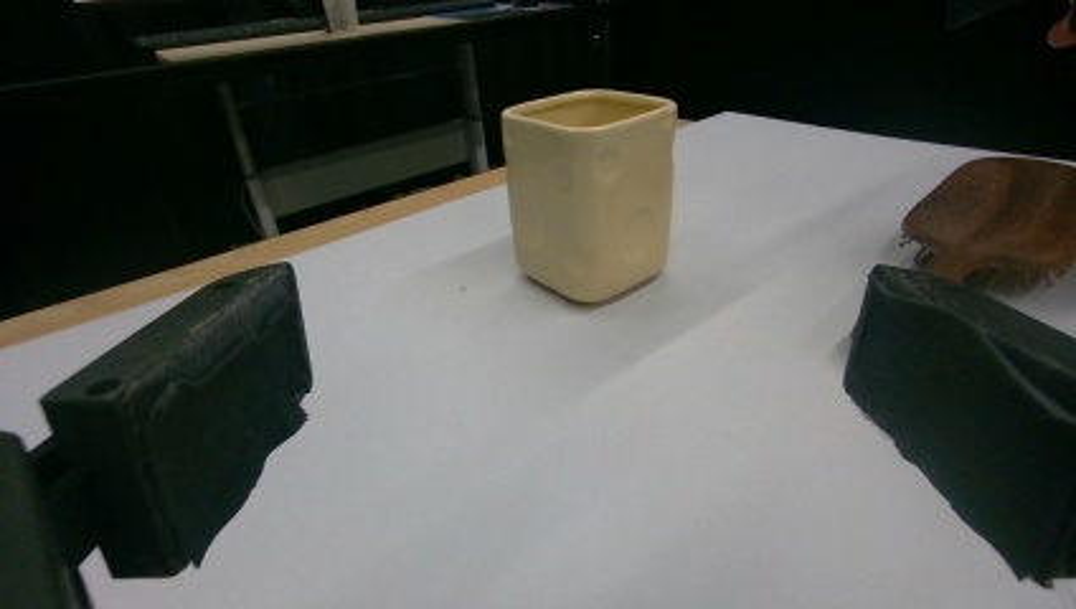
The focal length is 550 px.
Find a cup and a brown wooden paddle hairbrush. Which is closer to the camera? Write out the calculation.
Cup: at (587, 138), depth ≈ 27.9 cm
Brown wooden paddle hairbrush: at (990, 224), depth ≈ 31.8 cm
Depths: 27.9 < 31.8
Closer to the camera: cup
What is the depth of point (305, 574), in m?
0.199
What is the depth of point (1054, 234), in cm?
30.7
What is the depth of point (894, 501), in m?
0.211
